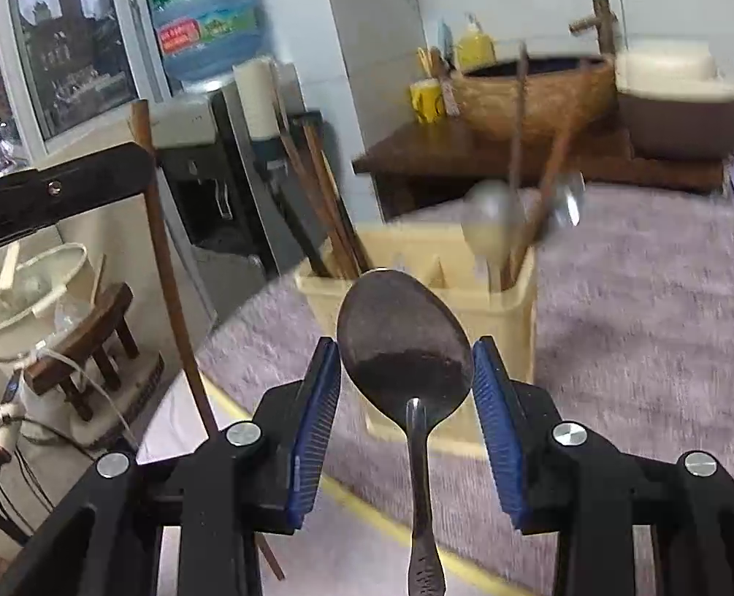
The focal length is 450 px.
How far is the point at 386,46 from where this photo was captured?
103.8cm

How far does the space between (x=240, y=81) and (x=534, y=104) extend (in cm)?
59.9

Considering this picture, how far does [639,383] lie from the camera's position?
0.314 metres

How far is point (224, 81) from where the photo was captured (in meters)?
0.887

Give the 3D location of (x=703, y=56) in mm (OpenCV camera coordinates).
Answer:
(537, -369, 488)

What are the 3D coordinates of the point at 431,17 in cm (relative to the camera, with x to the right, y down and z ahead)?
(17.7, -81.1, 111.6)

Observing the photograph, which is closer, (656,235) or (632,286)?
(632,286)

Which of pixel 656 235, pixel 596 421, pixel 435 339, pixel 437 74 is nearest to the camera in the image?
pixel 435 339

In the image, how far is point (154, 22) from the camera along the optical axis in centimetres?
84.4

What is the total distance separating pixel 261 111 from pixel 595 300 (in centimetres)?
76.4

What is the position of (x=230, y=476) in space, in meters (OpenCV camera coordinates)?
(-0.025, 0.033, 0.074)

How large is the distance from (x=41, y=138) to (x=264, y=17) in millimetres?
657

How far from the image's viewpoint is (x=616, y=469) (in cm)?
6.8

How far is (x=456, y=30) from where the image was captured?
3.613 feet

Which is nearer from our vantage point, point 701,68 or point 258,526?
point 258,526

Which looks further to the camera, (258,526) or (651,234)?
(651,234)

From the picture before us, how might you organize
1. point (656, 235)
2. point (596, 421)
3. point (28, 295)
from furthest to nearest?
point (28, 295), point (656, 235), point (596, 421)

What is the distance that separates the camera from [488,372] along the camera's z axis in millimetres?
108

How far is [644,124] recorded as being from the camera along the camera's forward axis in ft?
1.959

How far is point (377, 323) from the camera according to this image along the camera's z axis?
0.129 m

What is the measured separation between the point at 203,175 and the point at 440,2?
821 mm

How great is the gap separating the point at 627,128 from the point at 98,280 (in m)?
0.936

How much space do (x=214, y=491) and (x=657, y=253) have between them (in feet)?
1.684
